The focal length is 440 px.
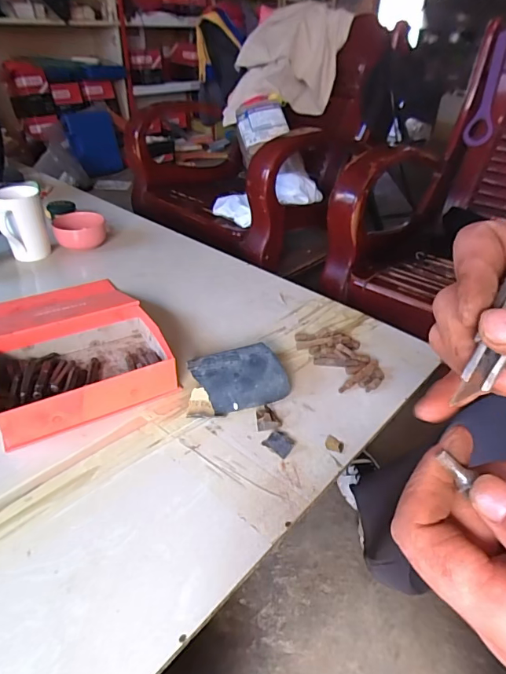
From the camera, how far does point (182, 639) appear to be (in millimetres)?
346

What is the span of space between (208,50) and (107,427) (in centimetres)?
214.8

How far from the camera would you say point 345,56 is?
1623 mm

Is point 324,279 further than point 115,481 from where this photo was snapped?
Yes

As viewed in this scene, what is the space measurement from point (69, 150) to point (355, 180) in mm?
2063

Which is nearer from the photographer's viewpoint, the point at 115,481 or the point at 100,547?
the point at 100,547

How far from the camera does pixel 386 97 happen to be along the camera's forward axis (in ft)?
5.360

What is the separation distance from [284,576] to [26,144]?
8.406 ft

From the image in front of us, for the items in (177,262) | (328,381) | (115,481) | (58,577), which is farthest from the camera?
(177,262)

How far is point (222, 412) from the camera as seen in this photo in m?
0.530

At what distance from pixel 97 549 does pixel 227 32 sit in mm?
2444

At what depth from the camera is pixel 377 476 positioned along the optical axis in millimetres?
820

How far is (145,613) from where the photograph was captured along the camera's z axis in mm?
359

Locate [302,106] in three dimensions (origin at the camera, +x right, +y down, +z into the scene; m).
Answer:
(0.189, -0.888, 1.684)

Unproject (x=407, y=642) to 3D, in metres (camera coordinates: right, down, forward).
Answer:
(0.259, 0.513, 0.734)

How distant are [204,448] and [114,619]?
185mm

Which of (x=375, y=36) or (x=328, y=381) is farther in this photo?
(x=375, y=36)

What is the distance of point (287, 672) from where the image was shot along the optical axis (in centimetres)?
70.5

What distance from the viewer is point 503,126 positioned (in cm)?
135.3

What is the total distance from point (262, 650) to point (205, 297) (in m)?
0.599

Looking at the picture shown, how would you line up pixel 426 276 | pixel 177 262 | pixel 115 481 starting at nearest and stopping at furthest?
pixel 115 481
pixel 177 262
pixel 426 276

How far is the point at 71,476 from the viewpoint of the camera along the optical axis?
46.1cm

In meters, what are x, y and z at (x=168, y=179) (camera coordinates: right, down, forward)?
(-0.332, -0.620, 1.721)
